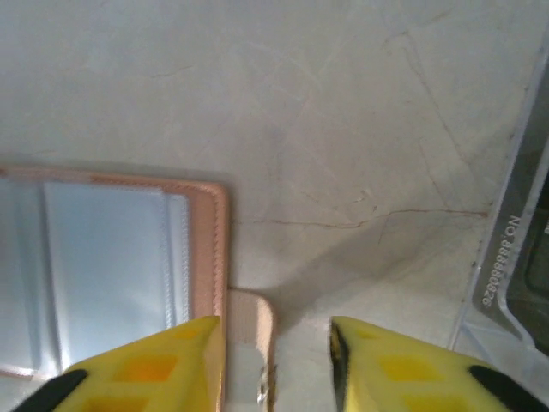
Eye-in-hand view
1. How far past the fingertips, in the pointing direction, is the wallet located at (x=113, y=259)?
Approximately 5.1 centimeters.
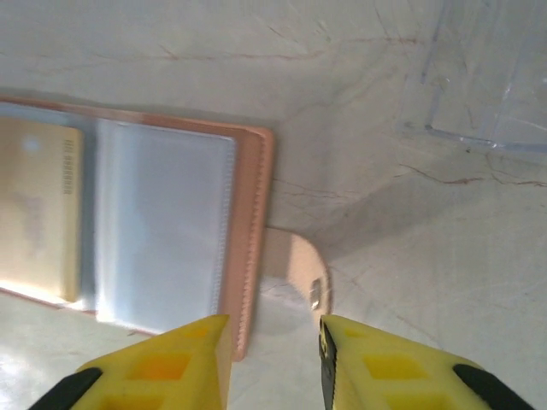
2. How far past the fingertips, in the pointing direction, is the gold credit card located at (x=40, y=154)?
Approximately 8.4 centimeters.
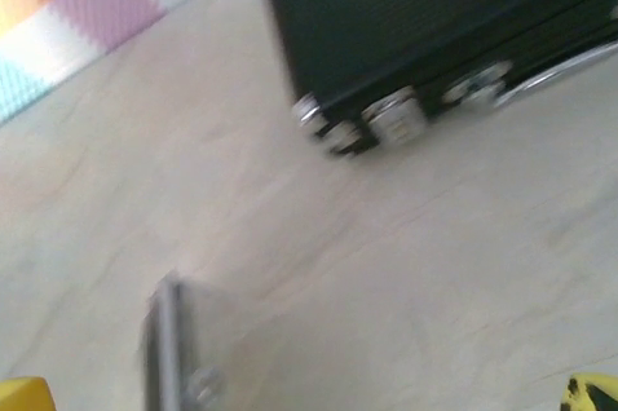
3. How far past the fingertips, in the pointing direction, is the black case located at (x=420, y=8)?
Approximately 24.0 centimeters.
